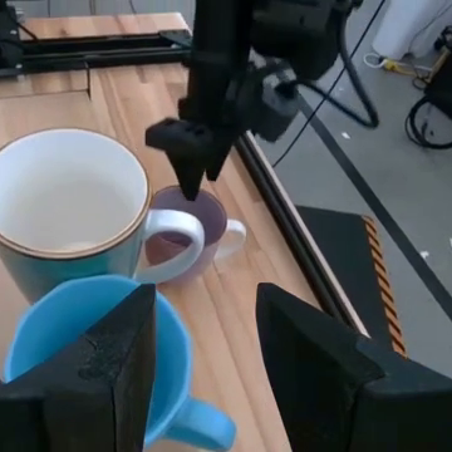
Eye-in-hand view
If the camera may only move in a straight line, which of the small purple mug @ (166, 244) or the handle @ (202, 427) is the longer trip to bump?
the small purple mug
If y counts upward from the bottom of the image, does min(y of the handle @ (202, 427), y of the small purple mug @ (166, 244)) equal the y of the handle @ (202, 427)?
yes
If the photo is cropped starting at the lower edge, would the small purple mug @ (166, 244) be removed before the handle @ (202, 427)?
no
